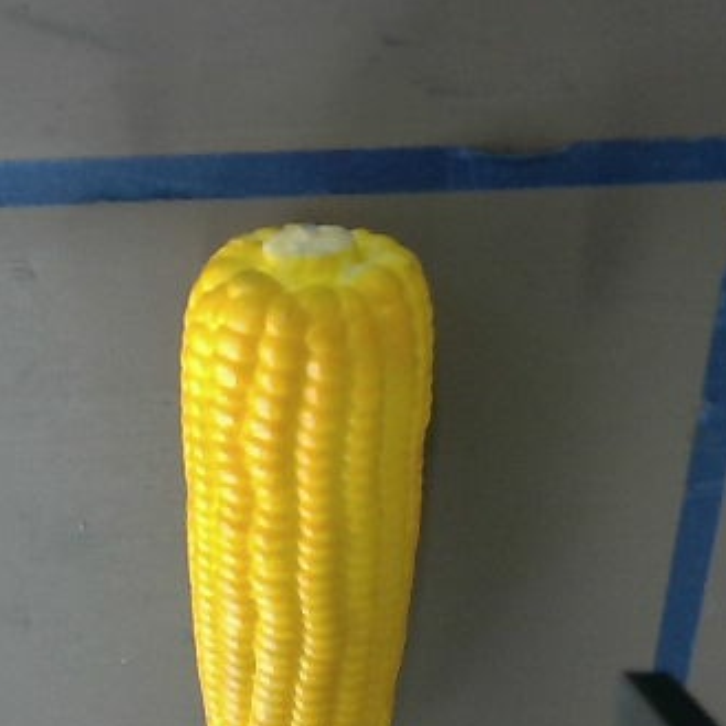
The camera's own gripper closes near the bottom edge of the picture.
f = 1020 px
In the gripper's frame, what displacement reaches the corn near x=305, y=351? Right 3 millimetres; up 52 millimetres; forward 25 millimetres
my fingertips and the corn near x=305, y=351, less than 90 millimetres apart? Yes
